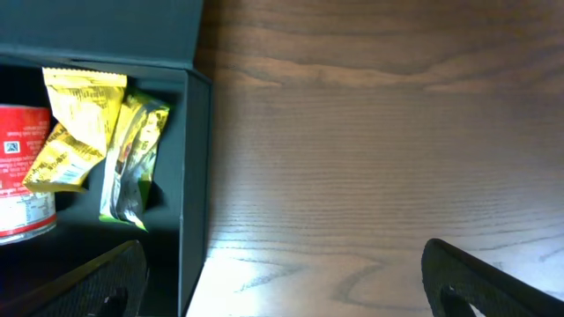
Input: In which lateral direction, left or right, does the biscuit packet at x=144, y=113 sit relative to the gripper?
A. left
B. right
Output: A
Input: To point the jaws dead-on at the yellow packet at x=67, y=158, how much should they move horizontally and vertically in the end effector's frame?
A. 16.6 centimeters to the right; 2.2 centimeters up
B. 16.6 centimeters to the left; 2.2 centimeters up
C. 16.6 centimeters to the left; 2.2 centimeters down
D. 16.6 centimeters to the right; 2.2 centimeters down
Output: C
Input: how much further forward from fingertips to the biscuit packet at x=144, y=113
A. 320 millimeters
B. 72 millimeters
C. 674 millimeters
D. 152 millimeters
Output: D
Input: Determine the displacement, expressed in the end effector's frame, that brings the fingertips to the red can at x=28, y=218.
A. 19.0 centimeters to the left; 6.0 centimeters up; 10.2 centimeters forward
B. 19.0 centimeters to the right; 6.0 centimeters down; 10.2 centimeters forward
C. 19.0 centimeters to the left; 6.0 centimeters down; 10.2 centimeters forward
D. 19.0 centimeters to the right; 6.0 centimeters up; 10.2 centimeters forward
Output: C
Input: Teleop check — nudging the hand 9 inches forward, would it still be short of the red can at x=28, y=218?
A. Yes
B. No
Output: B
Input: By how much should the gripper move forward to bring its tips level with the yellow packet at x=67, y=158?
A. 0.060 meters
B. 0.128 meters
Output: B
